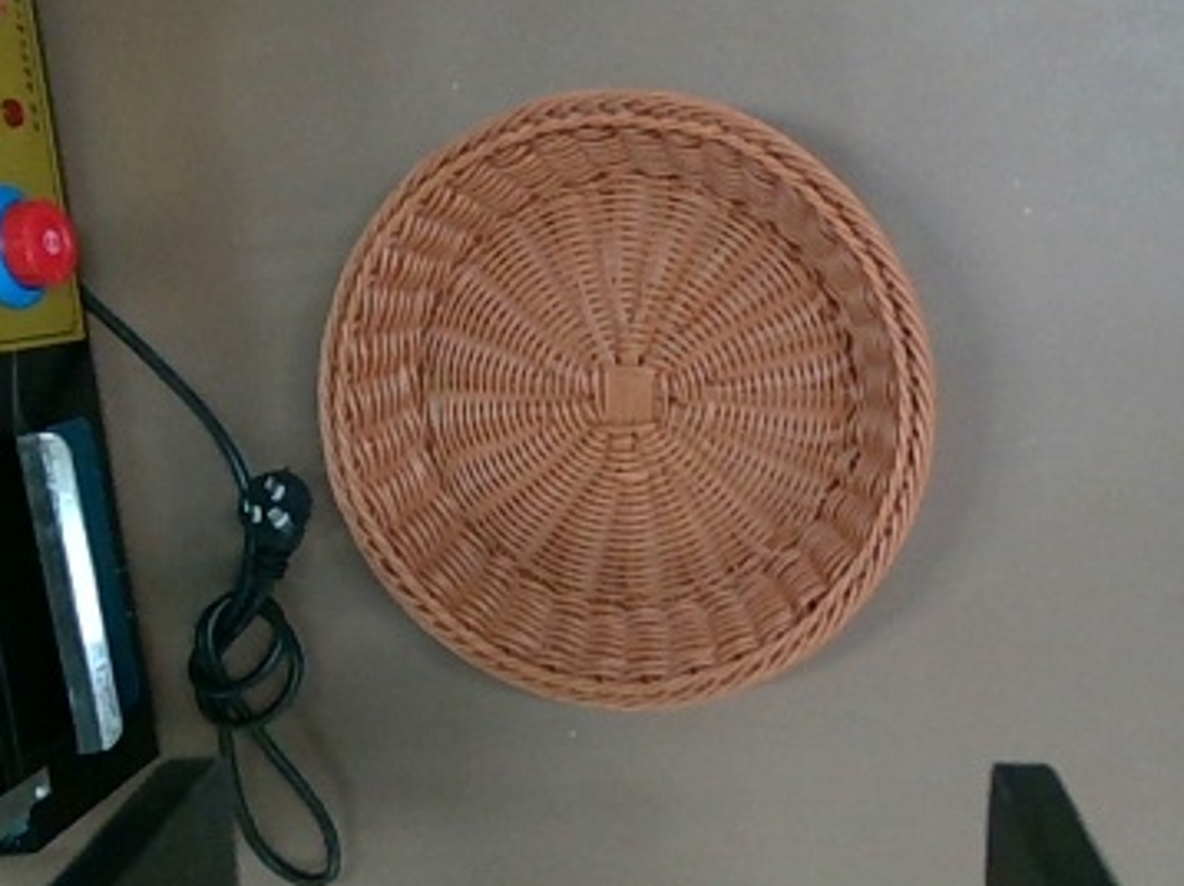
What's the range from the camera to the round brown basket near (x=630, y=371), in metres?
0.637 m.
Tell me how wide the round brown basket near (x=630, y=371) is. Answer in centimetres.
28.8 cm.
